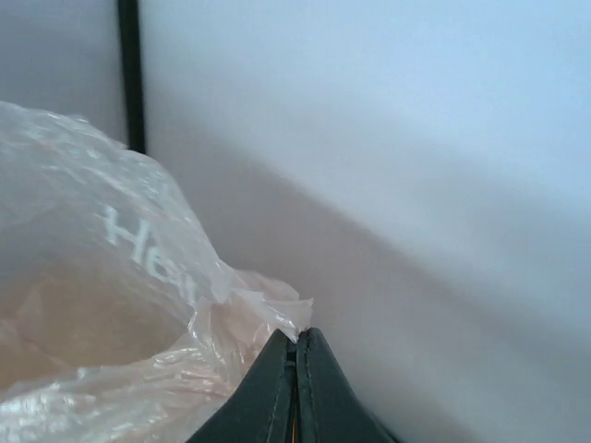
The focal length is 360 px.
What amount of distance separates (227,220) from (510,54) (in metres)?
0.51

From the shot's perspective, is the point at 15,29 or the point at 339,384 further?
the point at 15,29

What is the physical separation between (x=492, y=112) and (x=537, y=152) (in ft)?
0.17

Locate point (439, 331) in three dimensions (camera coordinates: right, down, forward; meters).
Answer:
(0.184, 0.143, 0.459)

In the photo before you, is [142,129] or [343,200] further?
[142,129]

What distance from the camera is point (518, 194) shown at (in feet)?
1.12

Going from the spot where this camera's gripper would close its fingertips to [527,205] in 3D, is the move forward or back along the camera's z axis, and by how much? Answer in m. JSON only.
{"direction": "forward", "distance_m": 0.244}

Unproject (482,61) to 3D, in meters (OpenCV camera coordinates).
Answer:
(0.166, -0.141, 0.318)

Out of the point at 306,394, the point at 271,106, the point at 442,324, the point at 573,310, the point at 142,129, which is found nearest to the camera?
the point at 306,394

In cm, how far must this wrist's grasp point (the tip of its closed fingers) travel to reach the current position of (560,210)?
33.2

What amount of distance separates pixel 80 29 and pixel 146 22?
10.6 cm

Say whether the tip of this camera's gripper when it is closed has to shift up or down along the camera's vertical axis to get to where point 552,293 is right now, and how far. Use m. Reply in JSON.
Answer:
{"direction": "down", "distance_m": 0.040}

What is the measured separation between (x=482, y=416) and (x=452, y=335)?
12.0cm

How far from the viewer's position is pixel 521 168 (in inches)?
13.04

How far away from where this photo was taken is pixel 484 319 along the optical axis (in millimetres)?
413

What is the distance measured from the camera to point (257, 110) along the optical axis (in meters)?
0.53

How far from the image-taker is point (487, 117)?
333 millimetres

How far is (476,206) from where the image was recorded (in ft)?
1.22

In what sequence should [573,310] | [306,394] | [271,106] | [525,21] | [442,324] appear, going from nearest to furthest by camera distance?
1. [306,394]
2. [525,21]
3. [573,310]
4. [442,324]
5. [271,106]

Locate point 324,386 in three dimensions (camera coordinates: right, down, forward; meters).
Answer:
(0.005, 0.029, 0.062)

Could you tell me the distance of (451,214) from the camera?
394mm

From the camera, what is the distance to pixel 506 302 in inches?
15.30

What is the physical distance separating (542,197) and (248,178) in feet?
1.34

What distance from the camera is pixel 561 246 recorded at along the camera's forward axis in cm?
33.4

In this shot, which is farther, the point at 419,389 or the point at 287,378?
the point at 419,389

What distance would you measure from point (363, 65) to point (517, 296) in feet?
0.98

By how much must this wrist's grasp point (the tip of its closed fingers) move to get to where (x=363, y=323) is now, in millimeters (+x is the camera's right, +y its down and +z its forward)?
(101, 124, 448)
